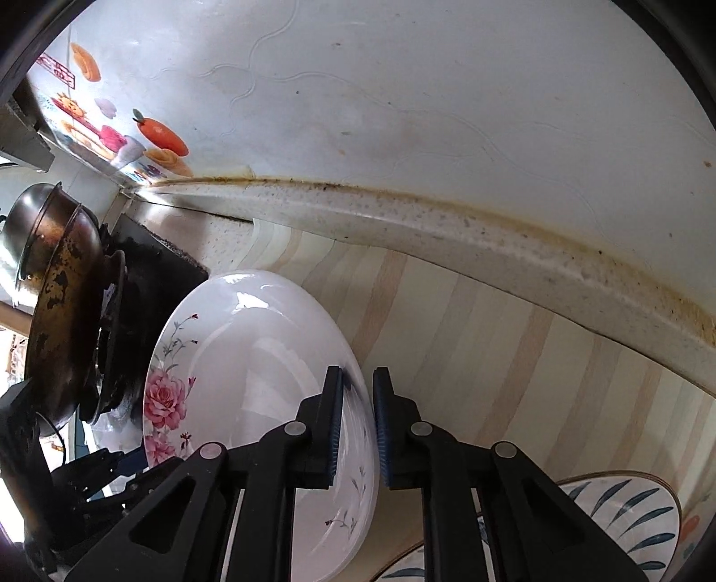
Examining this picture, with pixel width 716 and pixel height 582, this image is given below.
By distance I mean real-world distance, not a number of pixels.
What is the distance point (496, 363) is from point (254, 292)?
0.140m

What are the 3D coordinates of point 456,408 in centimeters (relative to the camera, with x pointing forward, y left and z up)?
(11.8, -4.7, -5.0)

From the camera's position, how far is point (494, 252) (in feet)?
0.319

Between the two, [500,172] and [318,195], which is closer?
[500,172]

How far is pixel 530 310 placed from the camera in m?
0.114

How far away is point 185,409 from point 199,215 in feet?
0.697

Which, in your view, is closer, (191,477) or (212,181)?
(191,477)

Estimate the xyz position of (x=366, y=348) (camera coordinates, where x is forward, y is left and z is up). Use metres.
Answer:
(0.144, -0.005, -0.024)

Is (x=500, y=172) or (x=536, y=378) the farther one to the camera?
(x=536, y=378)

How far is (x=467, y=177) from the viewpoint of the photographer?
78mm

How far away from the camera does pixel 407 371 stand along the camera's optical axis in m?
0.133

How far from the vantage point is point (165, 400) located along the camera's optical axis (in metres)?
0.166

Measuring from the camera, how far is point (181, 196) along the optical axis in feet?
0.805

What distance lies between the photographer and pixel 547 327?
0.109 m

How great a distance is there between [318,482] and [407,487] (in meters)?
0.025

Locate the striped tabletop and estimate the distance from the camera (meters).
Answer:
(515,358), 0.114 meters

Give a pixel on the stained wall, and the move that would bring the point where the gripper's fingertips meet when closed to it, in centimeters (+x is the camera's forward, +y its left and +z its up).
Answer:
[448, 90], offset (-8.0, -2.1, 8.7)

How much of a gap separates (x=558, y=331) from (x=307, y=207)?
0.474 ft

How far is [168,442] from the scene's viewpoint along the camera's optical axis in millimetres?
157
